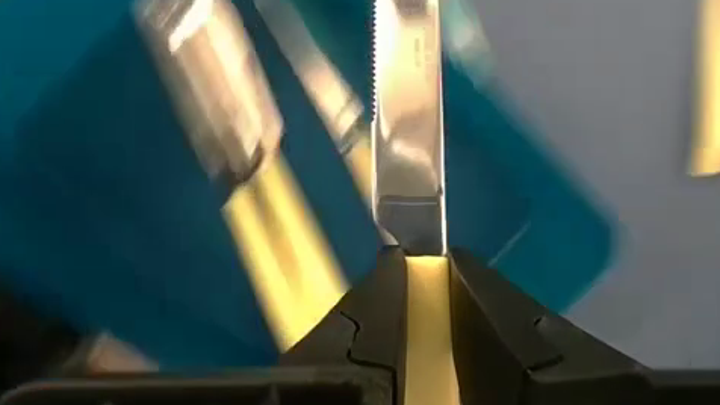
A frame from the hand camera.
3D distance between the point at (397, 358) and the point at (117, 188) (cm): 23
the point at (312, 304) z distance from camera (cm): 25
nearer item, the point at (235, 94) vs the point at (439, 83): point at (439, 83)
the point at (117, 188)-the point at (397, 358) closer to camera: point at (397, 358)
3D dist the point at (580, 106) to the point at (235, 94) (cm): 19
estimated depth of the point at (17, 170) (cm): 24
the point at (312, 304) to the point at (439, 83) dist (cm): 18
